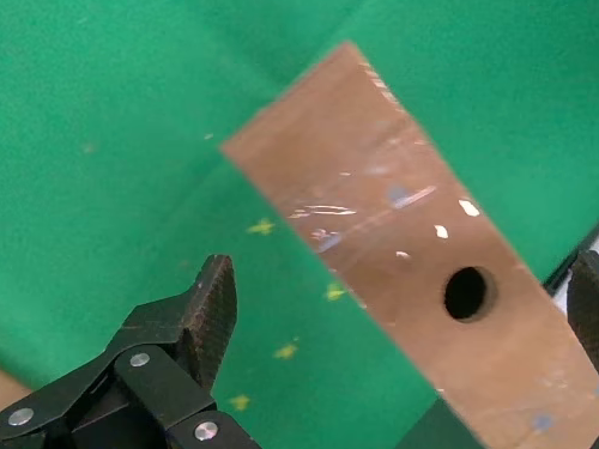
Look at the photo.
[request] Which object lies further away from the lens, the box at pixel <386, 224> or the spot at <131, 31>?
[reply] The spot at <131, 31>
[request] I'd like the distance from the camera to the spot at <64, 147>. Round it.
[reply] 0.38 metres
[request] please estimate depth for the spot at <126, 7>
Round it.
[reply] 0.37 metres
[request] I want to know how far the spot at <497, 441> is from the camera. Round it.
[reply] 0.17 metres
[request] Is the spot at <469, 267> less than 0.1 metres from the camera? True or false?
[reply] False
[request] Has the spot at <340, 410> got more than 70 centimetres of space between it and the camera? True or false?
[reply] False
